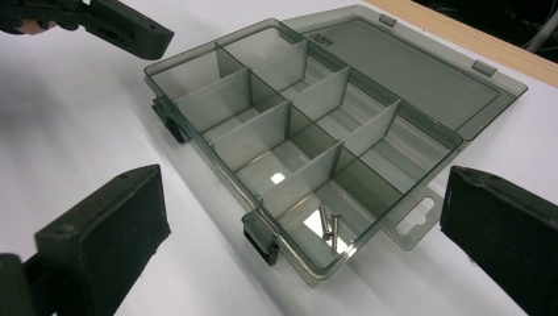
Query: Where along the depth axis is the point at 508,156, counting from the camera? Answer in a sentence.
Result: Along the camera's viewing axis, the point at 508,156 is 0.23m out.
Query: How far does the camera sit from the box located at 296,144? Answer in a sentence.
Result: The box located at 296,144 is at a depth of 0.22m.
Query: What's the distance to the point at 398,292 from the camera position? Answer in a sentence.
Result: The estimated depth of the point at 398,292 from the camera is 0.16m.
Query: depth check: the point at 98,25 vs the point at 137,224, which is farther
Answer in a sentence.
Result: Checking the point at 98,25 against the point at 137,224, the farther from the camera turns out to be the point at 98,25.
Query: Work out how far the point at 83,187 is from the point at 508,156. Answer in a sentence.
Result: Going straight from the point at 83,187 to the point at 508,156 covers 0.32m.
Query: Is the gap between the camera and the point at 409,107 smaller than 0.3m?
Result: yes
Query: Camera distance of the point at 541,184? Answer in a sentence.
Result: The depth of the point at 541,184 is 0.21m.
